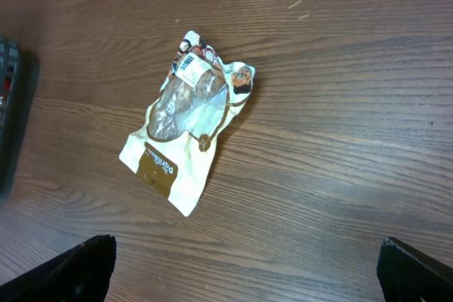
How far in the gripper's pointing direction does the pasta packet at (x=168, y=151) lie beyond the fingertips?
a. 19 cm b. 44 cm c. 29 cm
c
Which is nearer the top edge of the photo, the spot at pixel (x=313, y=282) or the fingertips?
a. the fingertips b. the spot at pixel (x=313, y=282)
a
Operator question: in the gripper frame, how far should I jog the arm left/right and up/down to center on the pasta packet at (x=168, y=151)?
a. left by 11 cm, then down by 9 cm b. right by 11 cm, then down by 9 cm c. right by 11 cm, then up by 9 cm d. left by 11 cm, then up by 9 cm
a
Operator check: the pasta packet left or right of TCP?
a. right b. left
b
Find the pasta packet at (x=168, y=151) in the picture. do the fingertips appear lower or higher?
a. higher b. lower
b
